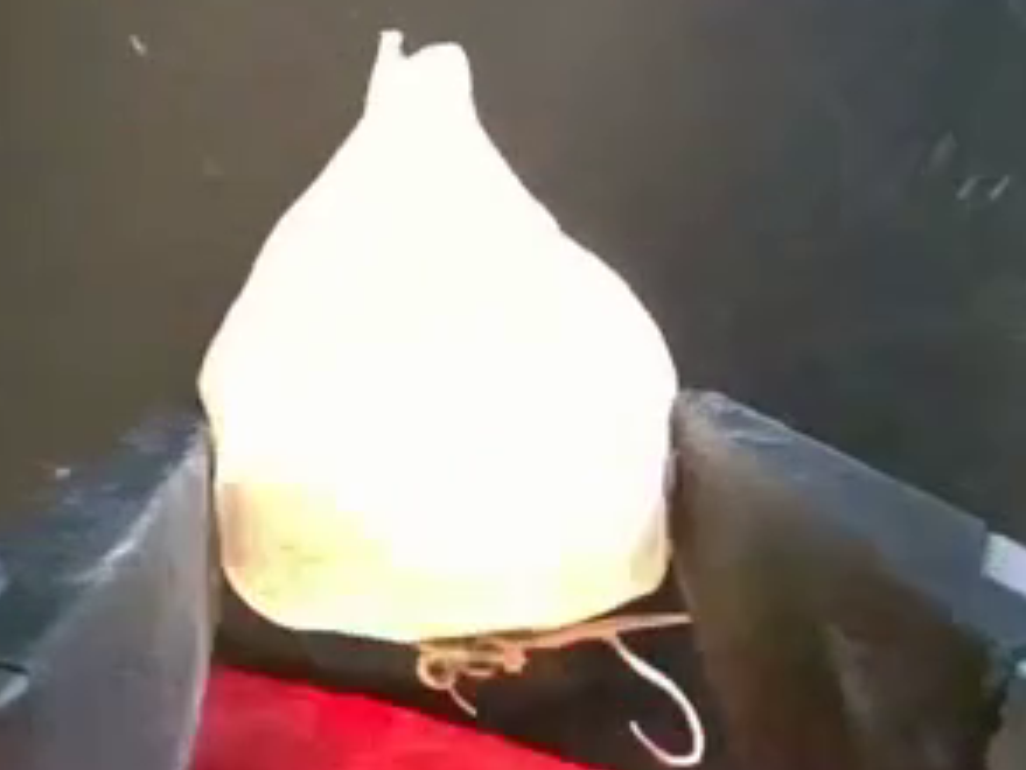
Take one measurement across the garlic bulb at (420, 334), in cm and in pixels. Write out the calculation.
Physical size ≈ 4.1 cm
Edges: (204, 360), (642, 309)
Size in the image = √((642 − 204)² + (360 − 309)²) = 441 px
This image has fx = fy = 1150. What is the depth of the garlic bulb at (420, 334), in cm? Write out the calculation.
Depth = focal length × physical size ÷ size in the image = 1150 × 4.1 ÷ 441 = 10.7 cm
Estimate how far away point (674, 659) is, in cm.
13.8
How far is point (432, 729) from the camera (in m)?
0.138
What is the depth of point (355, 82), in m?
0.149
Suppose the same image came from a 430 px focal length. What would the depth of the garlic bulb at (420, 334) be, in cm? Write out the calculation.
Depth = focal length × physical size ÷ size in the image = 430 × 4.1 ÷ 441 = 4.0 cm
